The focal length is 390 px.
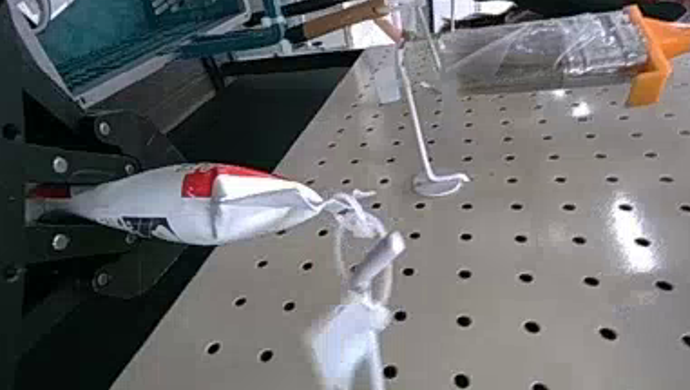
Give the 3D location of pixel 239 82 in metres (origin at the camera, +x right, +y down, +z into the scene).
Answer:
(-0.189, -0.203, 0.716)

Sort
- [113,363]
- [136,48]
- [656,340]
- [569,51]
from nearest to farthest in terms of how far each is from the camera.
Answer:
[656,340] → [569,51] → [113,363] → [136,48]

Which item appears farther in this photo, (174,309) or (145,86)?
(145,86)

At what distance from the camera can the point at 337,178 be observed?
302 millimetres

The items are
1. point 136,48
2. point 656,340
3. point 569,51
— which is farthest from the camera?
point 136,48

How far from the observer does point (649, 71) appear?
0.573 feet

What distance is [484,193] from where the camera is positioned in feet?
0.828

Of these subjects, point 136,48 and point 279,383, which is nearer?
point 279,383

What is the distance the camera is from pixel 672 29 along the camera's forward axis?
0.612 ft

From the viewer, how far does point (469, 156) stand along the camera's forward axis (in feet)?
0.957

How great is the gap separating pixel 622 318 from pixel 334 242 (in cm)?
14.9

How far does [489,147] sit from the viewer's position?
298 millimetres

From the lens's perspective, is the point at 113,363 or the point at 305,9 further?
the point at 305,9

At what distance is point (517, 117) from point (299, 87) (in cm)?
37.3

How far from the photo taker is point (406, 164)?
0.300 m

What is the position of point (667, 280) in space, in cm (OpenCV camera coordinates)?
(14.7, 3.9, 17.4)

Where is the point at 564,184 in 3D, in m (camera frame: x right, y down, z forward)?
(0.139, -0.007, 0.245)

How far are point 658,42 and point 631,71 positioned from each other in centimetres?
2.2

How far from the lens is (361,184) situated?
289mm

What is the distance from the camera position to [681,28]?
18.6cm

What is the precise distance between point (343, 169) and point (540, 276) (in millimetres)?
167

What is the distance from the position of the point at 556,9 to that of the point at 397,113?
0.501ft

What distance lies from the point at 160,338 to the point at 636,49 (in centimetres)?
27.3
